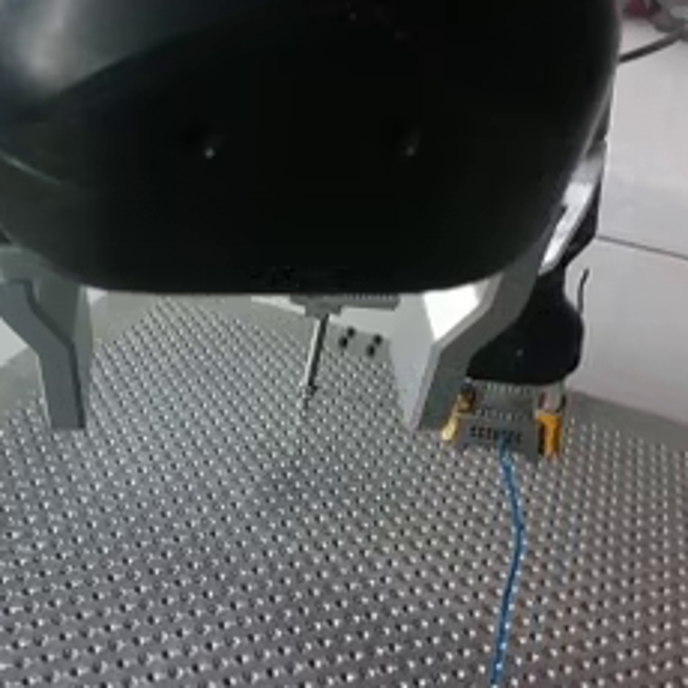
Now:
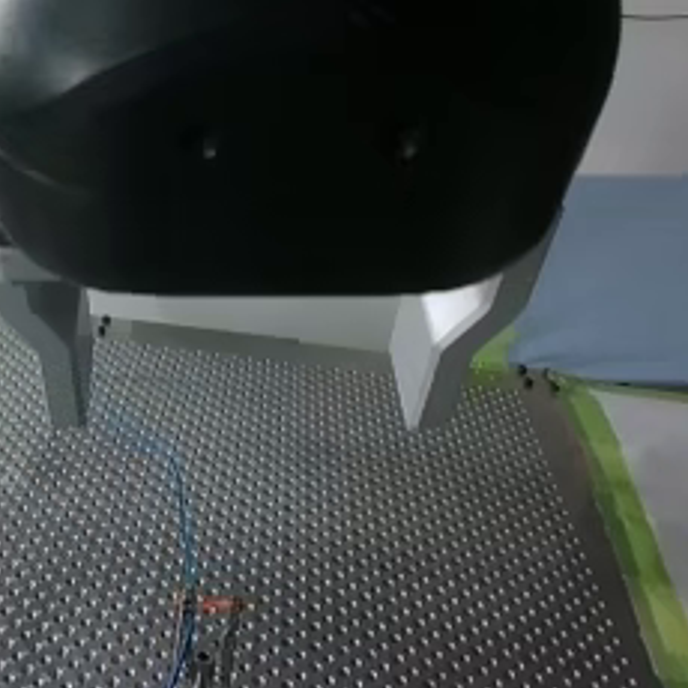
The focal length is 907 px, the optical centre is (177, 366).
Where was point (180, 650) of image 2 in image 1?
out of view
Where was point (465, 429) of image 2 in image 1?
out of view
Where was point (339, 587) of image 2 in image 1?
out of view
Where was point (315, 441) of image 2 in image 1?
[628, 528]
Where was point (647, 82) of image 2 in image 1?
out of view
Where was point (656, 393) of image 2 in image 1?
out of view
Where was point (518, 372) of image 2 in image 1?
out of view
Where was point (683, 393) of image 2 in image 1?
out of view
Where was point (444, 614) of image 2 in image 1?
out of view
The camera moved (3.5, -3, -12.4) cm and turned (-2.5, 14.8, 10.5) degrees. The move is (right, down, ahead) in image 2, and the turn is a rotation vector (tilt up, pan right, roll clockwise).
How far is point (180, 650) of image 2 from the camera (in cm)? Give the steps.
Match in image 1: out of view, so can't triangulate
Estimated depth ≈ 65.6 cm
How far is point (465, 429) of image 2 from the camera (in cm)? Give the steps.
Match in image 1: out of view, so can't triangulate
Estimated depth ≈ 94.8 cm
